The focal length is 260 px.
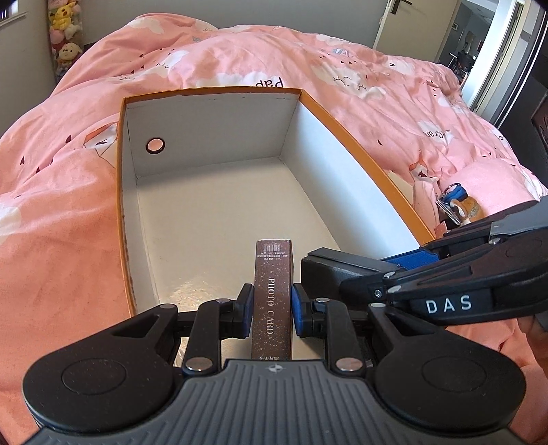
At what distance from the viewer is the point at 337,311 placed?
93 mm

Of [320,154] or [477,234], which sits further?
[320,154]

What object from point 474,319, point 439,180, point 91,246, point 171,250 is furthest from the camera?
point 439,180

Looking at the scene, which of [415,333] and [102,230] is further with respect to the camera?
[102,230]

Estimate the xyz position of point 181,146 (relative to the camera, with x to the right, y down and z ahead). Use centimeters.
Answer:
(-11.6, -10.1, 29.0)

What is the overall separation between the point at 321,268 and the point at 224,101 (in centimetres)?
21.5

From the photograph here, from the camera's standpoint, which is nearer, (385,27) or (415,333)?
(415,333)

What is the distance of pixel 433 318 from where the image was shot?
90 millimetres

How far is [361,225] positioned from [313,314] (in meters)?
0.18

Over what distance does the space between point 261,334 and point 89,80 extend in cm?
61.0

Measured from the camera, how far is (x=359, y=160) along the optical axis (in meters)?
0.25

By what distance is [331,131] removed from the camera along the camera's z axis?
27.2 centimetres

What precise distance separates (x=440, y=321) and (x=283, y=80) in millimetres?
479

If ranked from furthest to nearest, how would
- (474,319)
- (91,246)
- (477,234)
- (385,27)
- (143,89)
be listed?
(385,27)
(143,89)
(91,246)
(477,234)
(474,319)

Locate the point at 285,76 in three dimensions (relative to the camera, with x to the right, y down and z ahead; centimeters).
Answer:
(2.2, -29.8, 43.8)

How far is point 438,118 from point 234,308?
88.4 cm

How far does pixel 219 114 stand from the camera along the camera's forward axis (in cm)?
27.7

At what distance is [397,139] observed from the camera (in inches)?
18.61

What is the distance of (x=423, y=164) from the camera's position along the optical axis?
1.497 feet

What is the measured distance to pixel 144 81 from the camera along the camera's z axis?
1.217ft

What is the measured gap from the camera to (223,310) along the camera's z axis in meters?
0.10

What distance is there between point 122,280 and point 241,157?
0.23 meters

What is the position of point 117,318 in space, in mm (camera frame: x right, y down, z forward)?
(-126, 72, 168)
